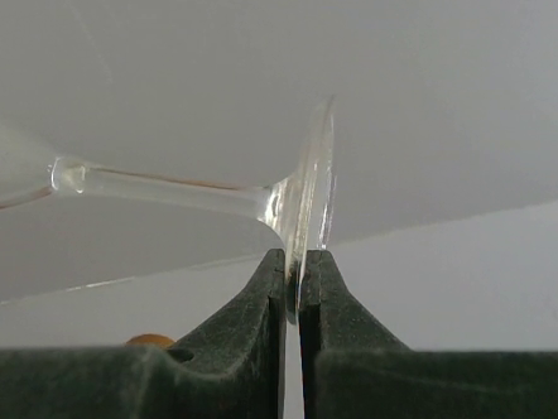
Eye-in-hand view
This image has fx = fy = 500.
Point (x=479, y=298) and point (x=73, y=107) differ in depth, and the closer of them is point (x=73, y=107).
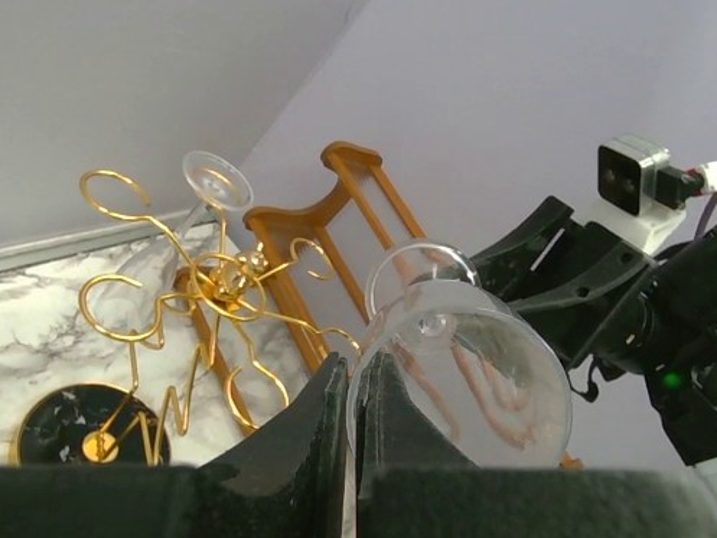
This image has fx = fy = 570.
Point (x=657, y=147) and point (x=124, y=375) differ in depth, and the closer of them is point (x=657, y=147).
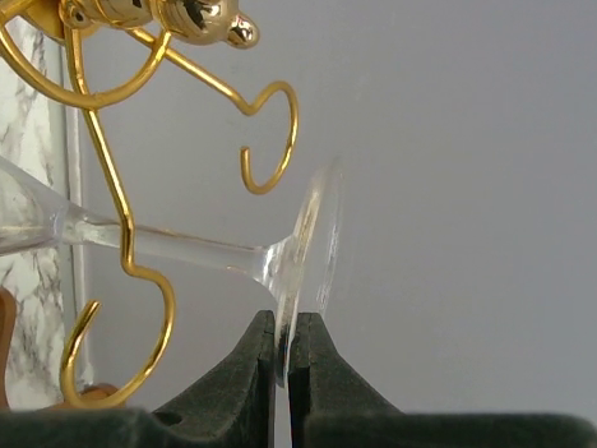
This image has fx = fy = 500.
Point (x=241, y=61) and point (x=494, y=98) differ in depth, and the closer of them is point (x=494, y=98).
